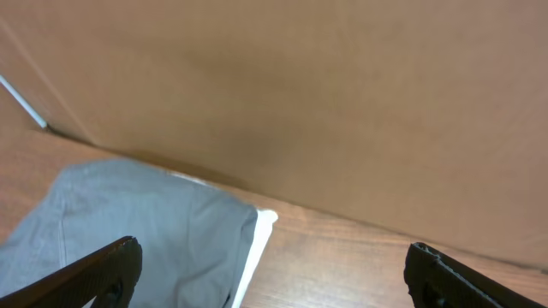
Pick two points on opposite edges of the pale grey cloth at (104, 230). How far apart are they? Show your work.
Physical size ≈ 27.1 cm
Edges: (21, 224), (251, 243)
Size in pixels = sqrt((251 - 21)^2 + (243 - 224)^2) = 231 px
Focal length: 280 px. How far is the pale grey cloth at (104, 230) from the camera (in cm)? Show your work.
Depth = focal length * physical size / size in pixels = 280 * 27.1 / 231 = 32.8 cm
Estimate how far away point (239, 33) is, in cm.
22.3
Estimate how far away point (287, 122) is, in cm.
29.9
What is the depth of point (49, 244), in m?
0.302
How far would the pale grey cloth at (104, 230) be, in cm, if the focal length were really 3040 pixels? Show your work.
Depth = focal length * physical size / size in pixels = 3040 * 27.1 / 231 = 356.6 cm
